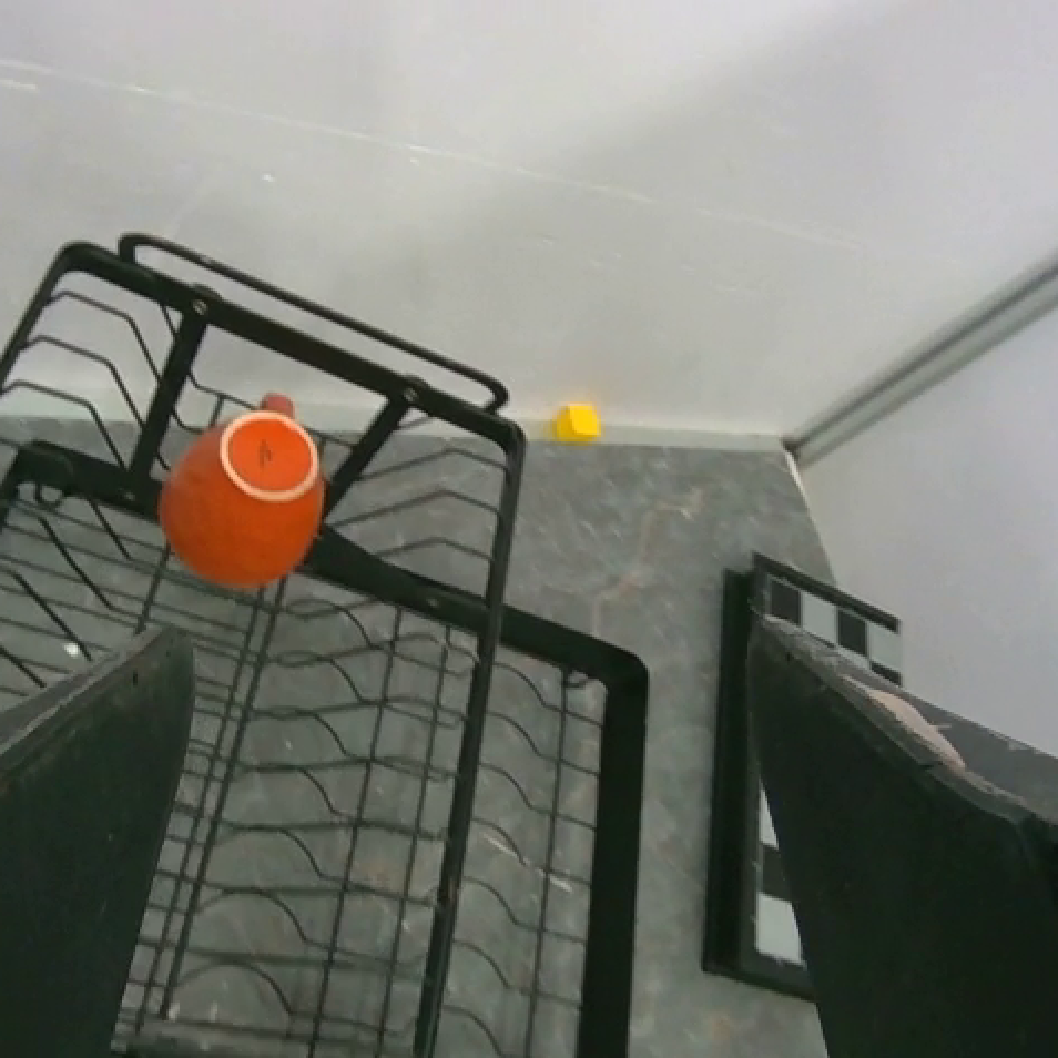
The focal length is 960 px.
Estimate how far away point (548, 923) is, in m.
0.586
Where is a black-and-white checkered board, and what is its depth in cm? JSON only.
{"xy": [755, 945], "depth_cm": 62.4}
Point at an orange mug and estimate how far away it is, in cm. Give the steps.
Pixel: (245, 491)
Edge pixels: (171, 544), (319, 462)
Apparent size = sqrt((319 - 171)**2 + (544 - 462)**2) = 169 px
Actual size ~ 6.8 cm
Distance = focal length * actual size / apparent size = 960 * 6.8 / 169 = 38.6 cm
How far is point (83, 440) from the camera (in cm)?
60.0
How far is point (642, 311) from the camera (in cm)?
67.9
